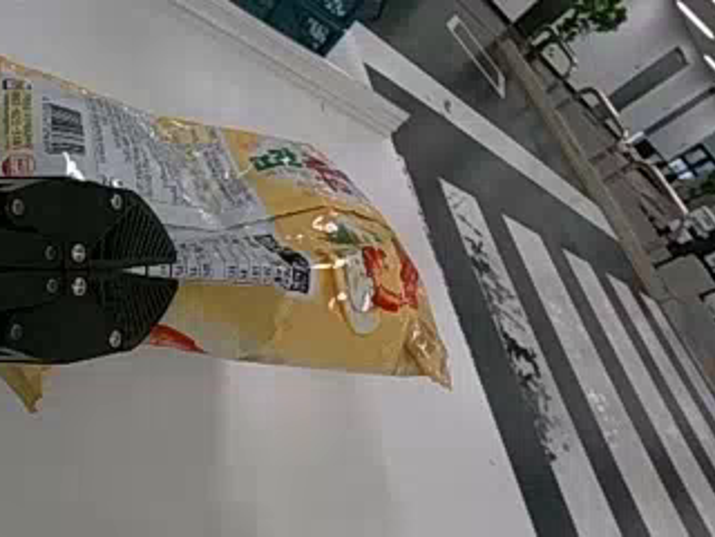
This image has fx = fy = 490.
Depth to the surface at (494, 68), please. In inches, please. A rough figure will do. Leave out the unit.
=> 253
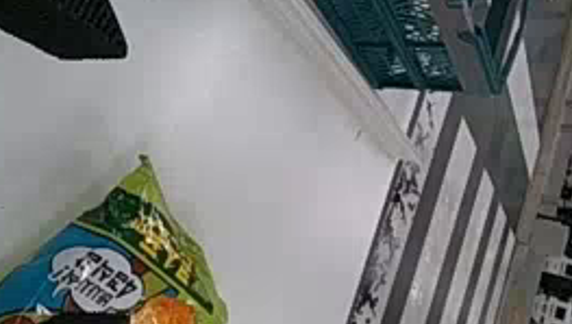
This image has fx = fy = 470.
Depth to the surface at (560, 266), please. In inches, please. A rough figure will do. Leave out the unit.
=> 313
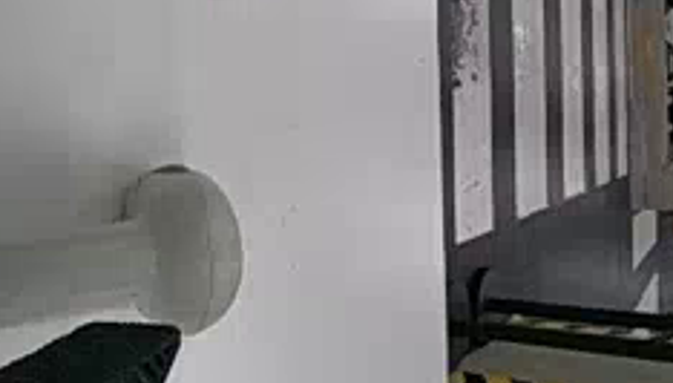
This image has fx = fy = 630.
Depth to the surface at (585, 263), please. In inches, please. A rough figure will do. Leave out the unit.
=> 169
